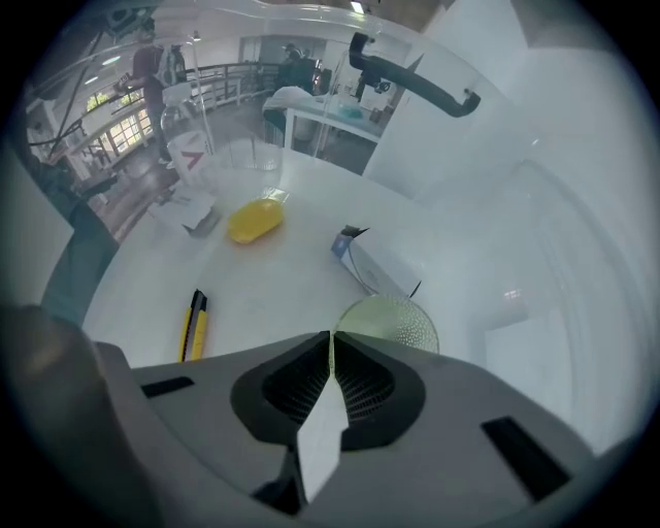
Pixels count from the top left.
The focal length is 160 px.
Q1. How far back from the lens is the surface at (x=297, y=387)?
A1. 2.7in

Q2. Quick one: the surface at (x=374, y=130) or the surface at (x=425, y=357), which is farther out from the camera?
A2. the surface at (x=374, y=130)

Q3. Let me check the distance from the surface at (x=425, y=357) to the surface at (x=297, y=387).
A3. 2.8in

